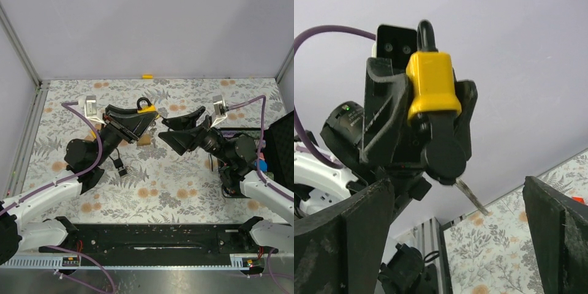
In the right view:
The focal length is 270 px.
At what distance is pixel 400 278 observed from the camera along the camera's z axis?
491 mm

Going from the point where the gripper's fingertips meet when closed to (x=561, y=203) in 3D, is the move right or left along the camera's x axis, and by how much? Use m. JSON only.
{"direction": "right", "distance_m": 0.036}

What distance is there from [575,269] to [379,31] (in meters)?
0.257

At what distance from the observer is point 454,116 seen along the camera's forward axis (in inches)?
5.49

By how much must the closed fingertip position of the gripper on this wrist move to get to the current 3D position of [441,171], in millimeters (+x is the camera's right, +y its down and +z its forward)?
(-9, -9, -30)

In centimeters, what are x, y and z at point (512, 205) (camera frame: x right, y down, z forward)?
(19.2, 15.9, 69.9)

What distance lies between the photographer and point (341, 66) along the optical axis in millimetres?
702

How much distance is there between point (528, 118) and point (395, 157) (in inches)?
26.07

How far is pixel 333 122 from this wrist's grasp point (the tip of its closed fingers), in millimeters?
202

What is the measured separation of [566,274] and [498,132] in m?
0.724

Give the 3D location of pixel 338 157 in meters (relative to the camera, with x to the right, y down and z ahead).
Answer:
(-0.117, 0.012, 0.314)

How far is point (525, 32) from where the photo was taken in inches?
28.00

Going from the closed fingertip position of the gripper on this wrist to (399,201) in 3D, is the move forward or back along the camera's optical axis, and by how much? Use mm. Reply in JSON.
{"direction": "forward", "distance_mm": 188}

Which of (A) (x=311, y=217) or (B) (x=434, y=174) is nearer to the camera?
(A) (x=311, y=217)

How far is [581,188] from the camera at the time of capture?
0.615 metres

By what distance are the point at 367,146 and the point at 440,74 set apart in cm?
7.4

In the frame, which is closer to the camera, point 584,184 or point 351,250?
point 351,250

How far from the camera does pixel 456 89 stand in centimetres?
15.6

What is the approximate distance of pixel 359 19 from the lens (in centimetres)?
67.6

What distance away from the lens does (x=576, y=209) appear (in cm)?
9.1

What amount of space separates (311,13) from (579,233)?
0.771 meters

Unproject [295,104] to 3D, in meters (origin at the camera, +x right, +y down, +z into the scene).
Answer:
(-0.381, -0.112, 0.722)

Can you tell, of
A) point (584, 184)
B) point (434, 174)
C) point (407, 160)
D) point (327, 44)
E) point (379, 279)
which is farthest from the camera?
point (327, 44)

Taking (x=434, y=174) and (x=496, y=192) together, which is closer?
(x=434, y=174)

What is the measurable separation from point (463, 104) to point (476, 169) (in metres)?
0.688

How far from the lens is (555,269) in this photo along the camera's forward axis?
96 mm

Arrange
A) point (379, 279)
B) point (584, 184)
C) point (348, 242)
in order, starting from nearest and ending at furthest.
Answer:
1. point (348, 242)
2. point (379, 279)
3. point (584, 184)
